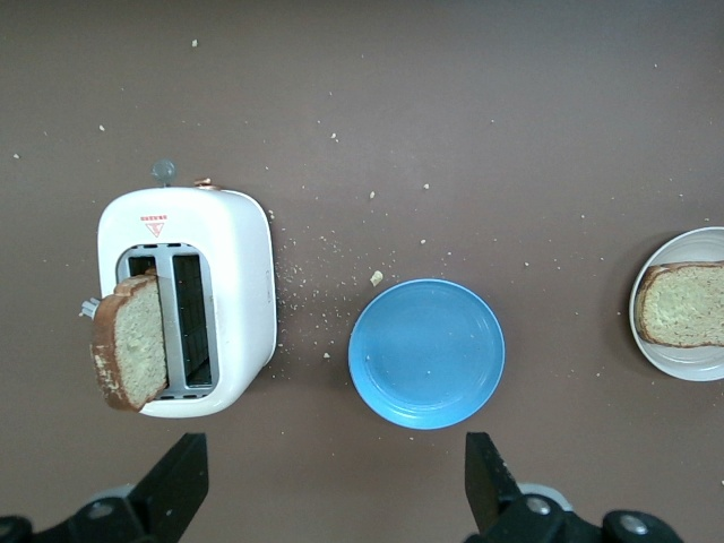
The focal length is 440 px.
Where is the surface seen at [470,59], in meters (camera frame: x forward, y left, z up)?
(0.527, -0.126, 0.262)

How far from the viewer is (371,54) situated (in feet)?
1.727

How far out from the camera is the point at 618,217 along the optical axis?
554 mm

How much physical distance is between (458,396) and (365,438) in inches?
5.46

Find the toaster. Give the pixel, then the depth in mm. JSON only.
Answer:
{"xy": [187, 301], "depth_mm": 431}

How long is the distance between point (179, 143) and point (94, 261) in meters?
0.190

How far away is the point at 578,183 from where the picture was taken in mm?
548

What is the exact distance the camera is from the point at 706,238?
1.798 ft

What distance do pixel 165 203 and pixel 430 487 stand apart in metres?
0.498

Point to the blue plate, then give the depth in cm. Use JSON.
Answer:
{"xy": [425, 353], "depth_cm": 57.3}

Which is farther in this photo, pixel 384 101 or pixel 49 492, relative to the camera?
pixel 49 492

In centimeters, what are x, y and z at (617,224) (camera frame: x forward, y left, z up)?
(55.5, -32.0, 6.6)

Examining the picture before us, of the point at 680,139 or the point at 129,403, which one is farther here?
the point at 680,139

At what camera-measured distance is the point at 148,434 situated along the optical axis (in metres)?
0.597

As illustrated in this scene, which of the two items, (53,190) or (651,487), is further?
(651,487)

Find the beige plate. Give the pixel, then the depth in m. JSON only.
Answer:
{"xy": [679, 362], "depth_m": 0.567}

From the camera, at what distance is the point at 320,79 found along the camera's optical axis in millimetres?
531

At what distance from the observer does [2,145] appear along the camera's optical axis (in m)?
0.542

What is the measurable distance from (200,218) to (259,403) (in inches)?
11.68

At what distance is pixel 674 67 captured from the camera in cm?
52.7
